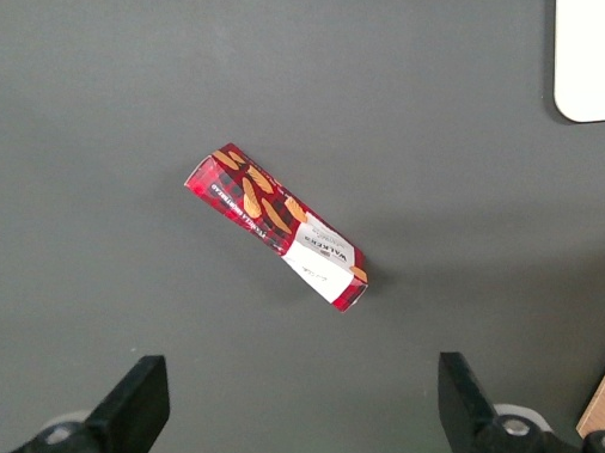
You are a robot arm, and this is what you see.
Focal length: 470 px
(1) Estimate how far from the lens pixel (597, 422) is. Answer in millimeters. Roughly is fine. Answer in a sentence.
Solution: It's 588 mm away.
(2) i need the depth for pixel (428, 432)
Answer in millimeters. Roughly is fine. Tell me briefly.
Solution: Close to 643 mm.
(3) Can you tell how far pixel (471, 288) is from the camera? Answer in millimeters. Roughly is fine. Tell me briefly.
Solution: 586 mm from the camera.
